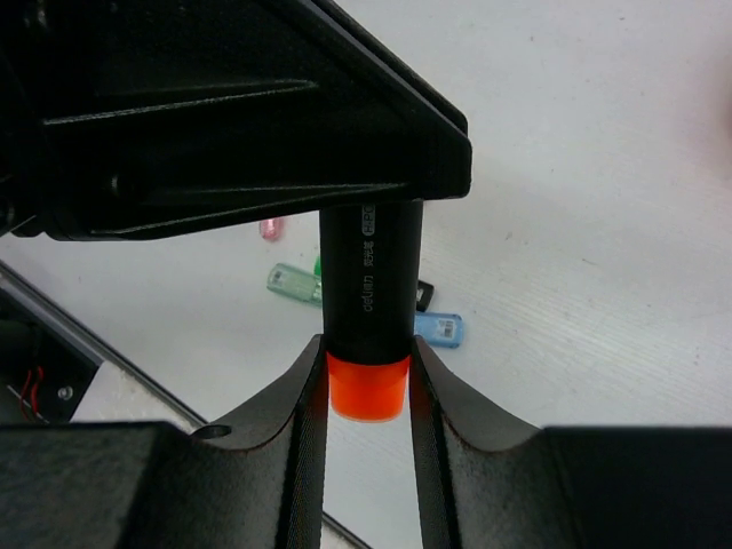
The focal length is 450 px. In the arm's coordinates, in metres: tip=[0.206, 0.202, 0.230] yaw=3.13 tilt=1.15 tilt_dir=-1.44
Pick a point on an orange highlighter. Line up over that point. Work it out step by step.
Orange highlighter: pixel (368, 275)
Going straight down, the gripper lands at: (370, 335)
Offset right in the image ≈ 0.010 m
Offset up in the image ≈ 0.011 m
Image right, in the arm's axes = (cos(yaw), sin(yaw)) = (cos(3.13), sin(3.13)) = (-1.000, 0.012)
Image up, in the arm's axes = (-sin(yaw), cos(yaw)) = (-0.012, -1.000)
Move = offset right · image right + offset up · image up = 0.010 · (-1.000, 0.012) + 0.011 · (-0.012, -1.000) = (-0.010, -0.011) m
Goal = tip + move = (0.206, 0.202) + (-0.010, -0.011) = (0.196, 0.191) m
Length of the move = √((-0.010)² + (-0.011)²) = 0.015 m
Lined up already (within 0.02 m)? 0.015 < 0.02, so yes
